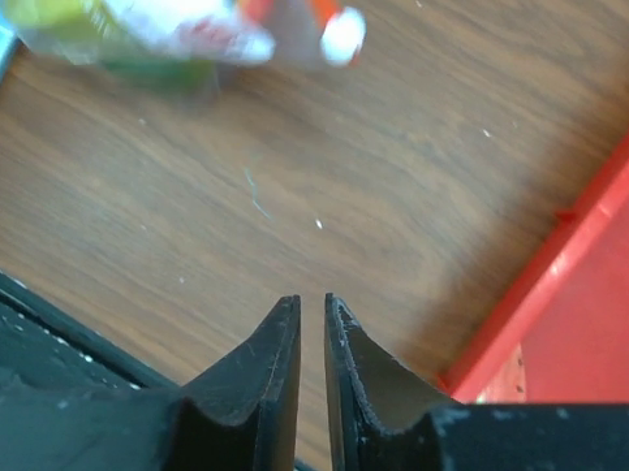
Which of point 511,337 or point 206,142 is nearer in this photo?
point 511,337

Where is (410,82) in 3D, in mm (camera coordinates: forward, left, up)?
(376, -70, 112)

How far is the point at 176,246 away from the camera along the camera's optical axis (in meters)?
0.384

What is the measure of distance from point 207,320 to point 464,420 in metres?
0.367

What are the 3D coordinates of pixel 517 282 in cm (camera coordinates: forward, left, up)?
(37.4, -14.9, -3.5)

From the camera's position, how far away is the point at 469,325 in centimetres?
38.2

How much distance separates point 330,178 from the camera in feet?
1.245

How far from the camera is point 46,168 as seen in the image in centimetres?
38.3

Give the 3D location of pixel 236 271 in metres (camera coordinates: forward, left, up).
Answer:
(0.384, 0.058, -0.027)

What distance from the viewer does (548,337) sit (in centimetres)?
37.8

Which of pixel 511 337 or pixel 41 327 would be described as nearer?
pixel 511 337

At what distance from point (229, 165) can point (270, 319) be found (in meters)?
0.275

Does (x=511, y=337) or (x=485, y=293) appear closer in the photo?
(x=511, y=337)

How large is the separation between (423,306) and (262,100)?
194mm

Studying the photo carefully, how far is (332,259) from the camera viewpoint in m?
0.382

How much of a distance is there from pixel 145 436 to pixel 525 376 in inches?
15.19

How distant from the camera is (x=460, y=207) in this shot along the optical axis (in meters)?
0.379

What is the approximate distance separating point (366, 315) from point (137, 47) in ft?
0.789

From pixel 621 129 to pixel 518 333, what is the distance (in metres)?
0.186

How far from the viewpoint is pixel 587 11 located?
14.61 inches

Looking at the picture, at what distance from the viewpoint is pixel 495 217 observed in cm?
37.9
